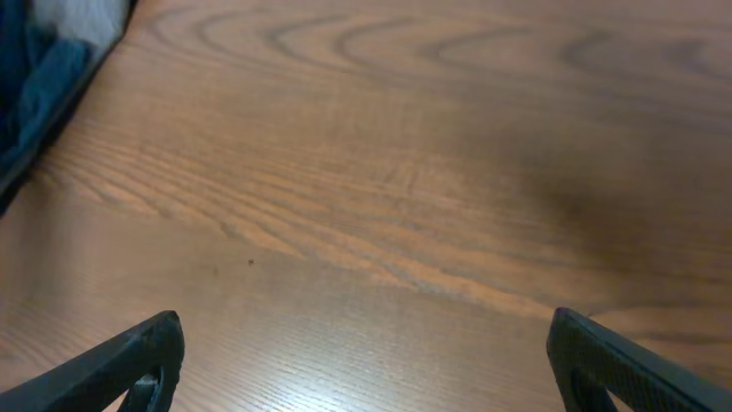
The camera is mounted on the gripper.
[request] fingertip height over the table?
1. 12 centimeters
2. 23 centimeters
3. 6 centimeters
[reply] 2
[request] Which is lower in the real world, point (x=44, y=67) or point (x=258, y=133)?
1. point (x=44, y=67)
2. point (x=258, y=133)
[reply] 2
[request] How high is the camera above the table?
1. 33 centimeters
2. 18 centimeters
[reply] 1
